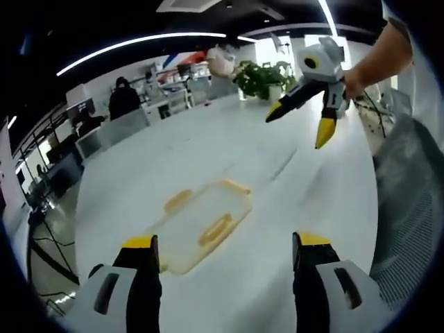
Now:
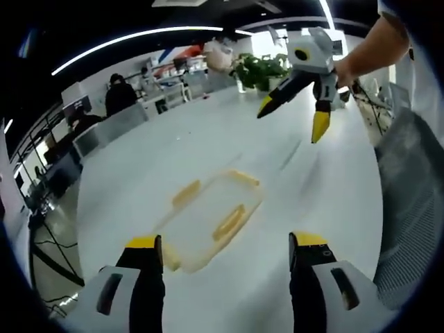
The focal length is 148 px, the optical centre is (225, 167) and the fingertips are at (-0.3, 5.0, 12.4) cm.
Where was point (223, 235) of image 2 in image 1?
[209, 241]
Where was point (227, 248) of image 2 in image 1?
[213, 254]
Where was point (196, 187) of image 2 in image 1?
[187, 195]
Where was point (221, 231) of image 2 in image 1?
[207, 237]
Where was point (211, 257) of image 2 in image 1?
[198, 262]
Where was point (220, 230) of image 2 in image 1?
[206, 237]
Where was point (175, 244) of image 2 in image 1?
[164, 248]
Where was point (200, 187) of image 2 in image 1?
[191, 195]
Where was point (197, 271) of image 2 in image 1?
[184, 275]
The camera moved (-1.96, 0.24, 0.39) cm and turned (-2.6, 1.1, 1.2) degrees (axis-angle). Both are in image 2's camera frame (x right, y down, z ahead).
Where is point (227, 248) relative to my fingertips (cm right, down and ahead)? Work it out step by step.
Match in image 1: (213, 254)
Lens distortion: too large to triangulate
Depth by eye ≈ 17.4 cm
Right of the camera ≈ 0.2 cm
Down from the camera ≈ 10.8 cm
Offset = (right, down, depth) − fingertips = (0.2, 10.8, 17.4) − (-0.3, 5.0, 12.4) = (0.5, 5.8, 5.0) cm
Would the fingertips close on that exact spot? no
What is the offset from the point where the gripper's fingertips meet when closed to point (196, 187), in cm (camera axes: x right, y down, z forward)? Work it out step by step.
Match in image 1: (187, 195)
Lens distortion: small
Without the rotation = (187, 195) rotated by (2.6, -1.1, -1.2) degrees = (185, 189)
Shift in x = 185 − 196 = -11 px
Pixels from centre = 185 − 225 = -40 px
Depth = (focal length × move right − pixels from centre × move ahead) ÷ shift = (148 × (-1.96) − (-40) × 0.39) ÷ (-11) = (-290.08 − (-15.6)) ÷ (-11) = -274.48 ÷ (-11) = 25.0 cm
Right of the camera ≈ -5.0 cm
Down from the camera ≈ 3.6 cm
Offset = (right, down, depth) − fingertips = (-5.0, 3.6, 25.0) − (-0.3, 5.0, 12.4) = (-4.7, -1.4, 12.6) cm
Would the fingertips close on that exact spot? no
